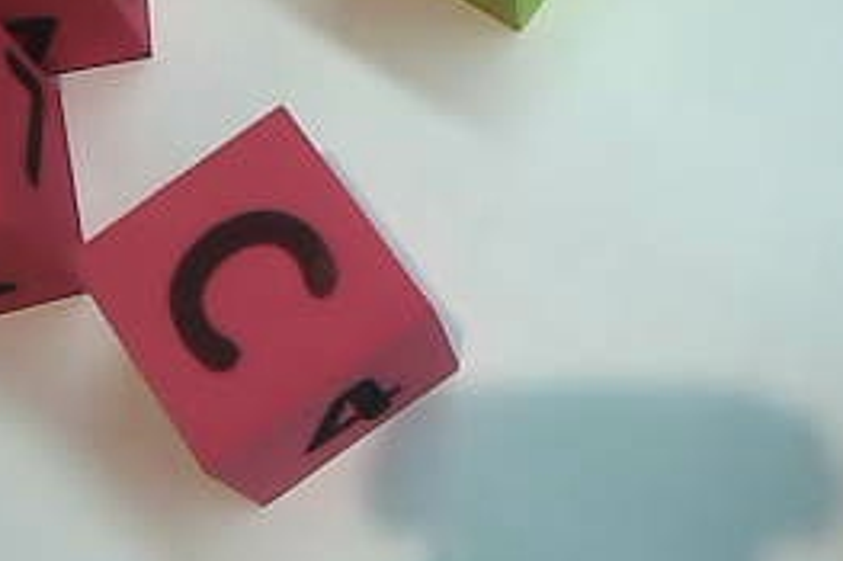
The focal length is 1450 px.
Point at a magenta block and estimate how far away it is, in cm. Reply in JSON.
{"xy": [254, 296], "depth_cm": 26.5}
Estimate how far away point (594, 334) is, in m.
0.301
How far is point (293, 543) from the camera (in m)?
0.299
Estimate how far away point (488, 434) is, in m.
0.299
